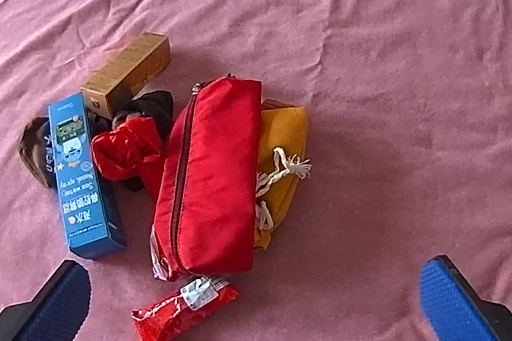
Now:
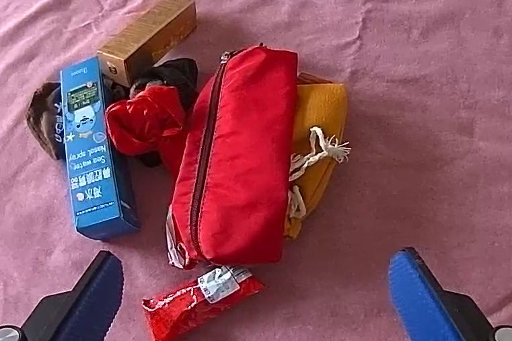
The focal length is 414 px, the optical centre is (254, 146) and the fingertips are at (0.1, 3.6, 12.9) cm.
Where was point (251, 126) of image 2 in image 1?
[221, 150]
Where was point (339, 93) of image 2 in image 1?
[300, 116]
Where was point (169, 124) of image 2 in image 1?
[148, 151]
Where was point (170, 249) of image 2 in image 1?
[154, 264]
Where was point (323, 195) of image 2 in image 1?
[289, 208]
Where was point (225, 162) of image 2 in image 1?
[198, 183]
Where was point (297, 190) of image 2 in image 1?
[264, 205]
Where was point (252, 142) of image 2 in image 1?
[222, 164]
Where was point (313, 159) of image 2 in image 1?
[277, 176]
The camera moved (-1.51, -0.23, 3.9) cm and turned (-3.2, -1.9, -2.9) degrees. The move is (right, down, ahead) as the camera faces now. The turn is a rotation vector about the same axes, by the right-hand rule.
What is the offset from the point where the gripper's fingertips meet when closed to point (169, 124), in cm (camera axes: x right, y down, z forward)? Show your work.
In image 1: (148, 151)
Lens distortion: small
Corrected for the turn = (148, 151) rotated by (3.2, 1.9, 2.9) degrees = (163, 123)
Disparity in x = 163 - 169 = -6 px, too small to triangulate
Depth ≈ 35.1 cm
Right of the camera ≈ -7.4 cm
Down from the camera ≈ -1.9 cm
From the fingertips = (right, down, depth) - fingertips = (-7.4, -1.9, 35.1) - (0.1, 3.6, 12.9) = (-7.5, -5.5, 22.2) cm
Between the fingers? no
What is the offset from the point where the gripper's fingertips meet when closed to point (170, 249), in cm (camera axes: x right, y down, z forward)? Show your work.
In image 1: (154, 264)
Lens distortion: too large to triangulate
Depth ≈ 33.7 cm
Right of the camera ≈ -7.1 cm
Down from the camera ≈ 8.8 cm
From the fingertips = (right, down, depth) - fingertips = (-7.1, 8.8, 33.7) - (0.1, 3.6, 12.9) = (-7.2, 5.2, 20.8) cm
Between the fingers? no
